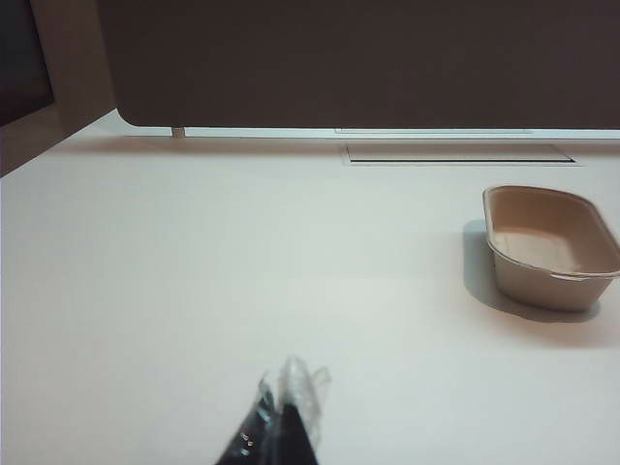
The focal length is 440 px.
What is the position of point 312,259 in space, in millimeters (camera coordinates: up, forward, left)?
(-26, 456, 6)

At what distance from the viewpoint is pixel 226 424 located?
10.96 inches

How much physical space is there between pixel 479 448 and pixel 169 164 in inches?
23.86

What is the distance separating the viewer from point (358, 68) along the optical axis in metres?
0.765

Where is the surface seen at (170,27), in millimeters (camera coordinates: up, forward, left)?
(339, 726, 243)

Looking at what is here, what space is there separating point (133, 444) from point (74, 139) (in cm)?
71.6

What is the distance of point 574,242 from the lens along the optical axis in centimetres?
46.7

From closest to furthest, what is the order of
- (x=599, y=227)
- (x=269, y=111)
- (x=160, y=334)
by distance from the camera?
(x=160, y=334), (x=599, y=227), (x=269, y=111)

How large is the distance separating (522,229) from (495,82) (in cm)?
38.7

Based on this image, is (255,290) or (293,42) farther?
(293,42)

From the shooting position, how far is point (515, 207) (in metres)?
0.506

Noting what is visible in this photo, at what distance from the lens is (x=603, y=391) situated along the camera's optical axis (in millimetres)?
305

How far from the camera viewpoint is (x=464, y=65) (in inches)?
30.09

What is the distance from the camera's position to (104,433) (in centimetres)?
27.2

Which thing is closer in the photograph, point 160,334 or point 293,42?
point 160,334

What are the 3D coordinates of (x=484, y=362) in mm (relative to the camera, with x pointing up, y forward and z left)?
(-96, 329, -124)

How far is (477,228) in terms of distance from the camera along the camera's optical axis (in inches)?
20.47

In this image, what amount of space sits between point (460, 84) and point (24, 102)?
12.601ft

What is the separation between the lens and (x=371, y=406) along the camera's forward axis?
292 millimetres

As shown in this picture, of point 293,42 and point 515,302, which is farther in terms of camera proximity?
point 293,42

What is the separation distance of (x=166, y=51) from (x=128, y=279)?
48.6cm

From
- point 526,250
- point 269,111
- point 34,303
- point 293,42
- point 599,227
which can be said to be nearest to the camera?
point 34,303

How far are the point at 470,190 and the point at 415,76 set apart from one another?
10.43 inches
